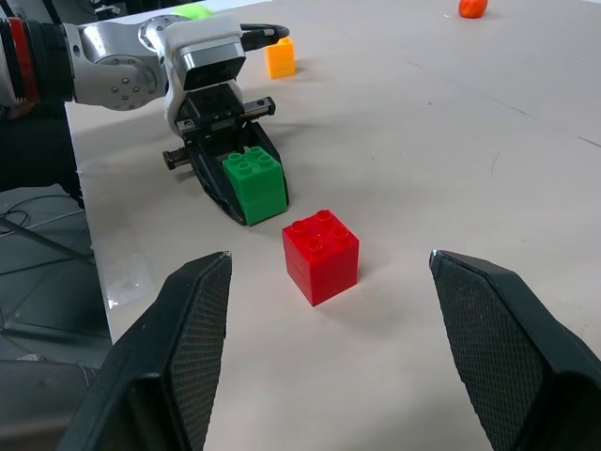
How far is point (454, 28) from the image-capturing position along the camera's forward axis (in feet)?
1.754

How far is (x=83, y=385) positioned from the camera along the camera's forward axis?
404 millimetres

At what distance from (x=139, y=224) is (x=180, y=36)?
130 millimetres

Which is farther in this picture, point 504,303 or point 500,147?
point 500,147

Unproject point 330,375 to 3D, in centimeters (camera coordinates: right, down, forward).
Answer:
(1.5, 7.1, 17.6)

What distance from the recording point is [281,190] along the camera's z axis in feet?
0.819

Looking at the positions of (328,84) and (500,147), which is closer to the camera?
(500,147)

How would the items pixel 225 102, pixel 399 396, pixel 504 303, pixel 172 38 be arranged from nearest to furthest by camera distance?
pixel 504 303 → pixel 399 396 → pixel 172 38 → pixel 225 102

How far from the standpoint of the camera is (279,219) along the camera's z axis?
0.853 ft

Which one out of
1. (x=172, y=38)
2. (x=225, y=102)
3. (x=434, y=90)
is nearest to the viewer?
(x=172, y=38)

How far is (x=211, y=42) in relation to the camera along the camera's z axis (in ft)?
0.746

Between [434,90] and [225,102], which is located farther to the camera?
[434,90]

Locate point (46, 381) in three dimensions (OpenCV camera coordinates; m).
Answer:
(-0.255, 0.158, 0.372)

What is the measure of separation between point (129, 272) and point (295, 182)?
0.134 meters

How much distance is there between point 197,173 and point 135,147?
0.113 metres

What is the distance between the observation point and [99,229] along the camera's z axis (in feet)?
0.878

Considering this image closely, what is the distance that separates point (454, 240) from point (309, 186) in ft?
0.361

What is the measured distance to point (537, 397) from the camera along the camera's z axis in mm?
60

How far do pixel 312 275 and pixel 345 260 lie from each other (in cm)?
2.0

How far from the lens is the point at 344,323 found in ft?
0.645

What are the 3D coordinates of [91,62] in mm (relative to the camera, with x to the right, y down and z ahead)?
(-154, -121, 274)

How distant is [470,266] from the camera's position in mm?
83

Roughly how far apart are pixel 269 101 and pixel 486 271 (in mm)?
249
